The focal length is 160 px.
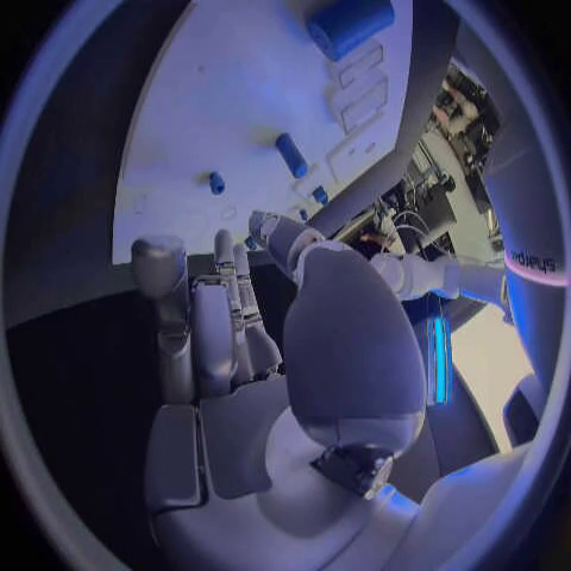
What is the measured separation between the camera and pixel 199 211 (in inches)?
6.58

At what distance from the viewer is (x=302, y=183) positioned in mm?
241

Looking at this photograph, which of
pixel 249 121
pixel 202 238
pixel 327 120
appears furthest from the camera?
pixel 202 238

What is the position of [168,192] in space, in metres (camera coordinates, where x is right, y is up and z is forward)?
(-0.106, 0.069, 0.119)

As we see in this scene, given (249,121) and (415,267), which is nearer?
(249,121)

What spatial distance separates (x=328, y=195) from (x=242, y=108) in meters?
0.273

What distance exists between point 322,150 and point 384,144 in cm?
17.6

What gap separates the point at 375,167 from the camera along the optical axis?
320 millimetres

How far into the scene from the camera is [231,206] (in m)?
0.197

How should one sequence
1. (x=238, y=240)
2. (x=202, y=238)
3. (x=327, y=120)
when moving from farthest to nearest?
(x=238, y=240) > (x=202, y=238) > (x=327, y=120)

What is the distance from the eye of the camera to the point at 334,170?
0.819 feet

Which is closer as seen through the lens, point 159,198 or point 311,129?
point 159,198

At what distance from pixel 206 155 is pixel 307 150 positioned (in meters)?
0.128

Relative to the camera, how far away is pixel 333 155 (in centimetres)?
21.0

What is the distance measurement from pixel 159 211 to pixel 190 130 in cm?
7.5

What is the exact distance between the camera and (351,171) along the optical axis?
0.920 ft

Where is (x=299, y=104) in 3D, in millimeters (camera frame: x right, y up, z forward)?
(17, 138, 117)

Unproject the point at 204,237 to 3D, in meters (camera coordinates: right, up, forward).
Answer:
(-0.114, 0.055, 0.217)

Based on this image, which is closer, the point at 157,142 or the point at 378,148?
the point at 157,142

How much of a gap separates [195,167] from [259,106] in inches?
2.78

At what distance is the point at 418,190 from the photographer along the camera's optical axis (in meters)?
1.039

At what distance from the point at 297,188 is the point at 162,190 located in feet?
0.658

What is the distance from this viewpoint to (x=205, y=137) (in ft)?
0.331
